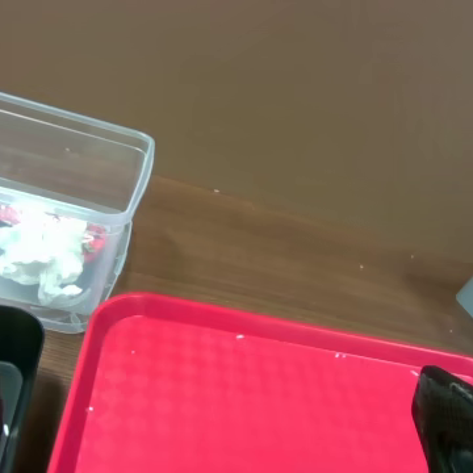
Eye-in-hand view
**How much space is there between your fingertips and the red tray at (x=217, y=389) (m)? Tell me briefly.**
Around 0.232 metres, I'd say.

